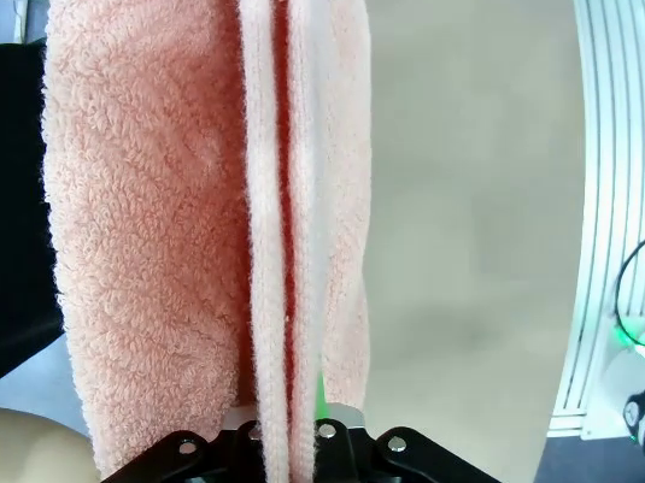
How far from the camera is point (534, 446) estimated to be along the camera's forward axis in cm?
53.5

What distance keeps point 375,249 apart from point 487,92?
0.232 meters

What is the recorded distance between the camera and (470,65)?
18.36 inches

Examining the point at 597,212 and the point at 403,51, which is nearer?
the point at 403,51

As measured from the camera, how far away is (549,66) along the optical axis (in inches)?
17.70

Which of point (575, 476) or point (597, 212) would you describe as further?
point (575, 476)

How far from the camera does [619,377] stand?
590 millimetres

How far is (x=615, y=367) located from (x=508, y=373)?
0.271m

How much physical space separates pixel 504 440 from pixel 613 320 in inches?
11.21

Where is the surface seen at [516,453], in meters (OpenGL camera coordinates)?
(0.286, -0.302, -0.542)

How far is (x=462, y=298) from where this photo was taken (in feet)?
1.698

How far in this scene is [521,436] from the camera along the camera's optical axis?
21.11 inches

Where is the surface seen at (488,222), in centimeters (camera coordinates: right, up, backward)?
(19.7, 2.4, -49.6)

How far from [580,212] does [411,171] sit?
0.218 metres

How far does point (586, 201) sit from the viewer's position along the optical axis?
599 mm

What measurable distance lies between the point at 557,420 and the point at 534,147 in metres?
0.504

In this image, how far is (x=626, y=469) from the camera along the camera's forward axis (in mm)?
1491

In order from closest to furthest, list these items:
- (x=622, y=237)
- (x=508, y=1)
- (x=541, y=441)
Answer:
(x=508, y=1), (x=541, y=441), (x=622, y=237)

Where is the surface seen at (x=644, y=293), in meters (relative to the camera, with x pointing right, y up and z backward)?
(0.550, -0.080, -0.603)

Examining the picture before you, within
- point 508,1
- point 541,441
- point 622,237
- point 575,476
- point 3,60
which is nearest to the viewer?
point 3,60

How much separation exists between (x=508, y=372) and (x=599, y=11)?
57.8 centimetres

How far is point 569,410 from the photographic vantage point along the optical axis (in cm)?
66.0

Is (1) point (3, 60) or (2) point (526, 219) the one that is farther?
(2) point (526, 219)
